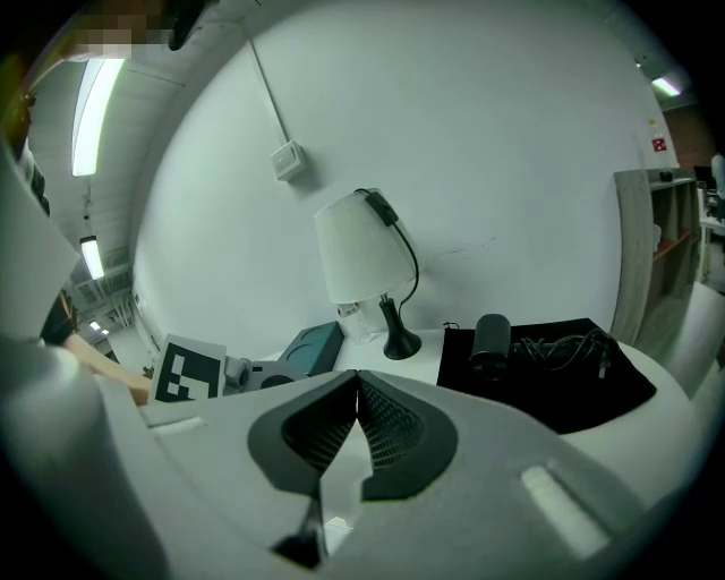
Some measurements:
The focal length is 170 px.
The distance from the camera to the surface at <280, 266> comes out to 21.8 inches.
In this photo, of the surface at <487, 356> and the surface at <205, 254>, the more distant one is the surface at <205, 254>.
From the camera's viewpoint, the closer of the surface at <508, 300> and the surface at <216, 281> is the surface at <508, 300>.
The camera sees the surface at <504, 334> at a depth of 9.2 inches.
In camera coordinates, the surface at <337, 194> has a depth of 16.9 inches.
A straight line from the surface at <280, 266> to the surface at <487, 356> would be 23.7 inches long.
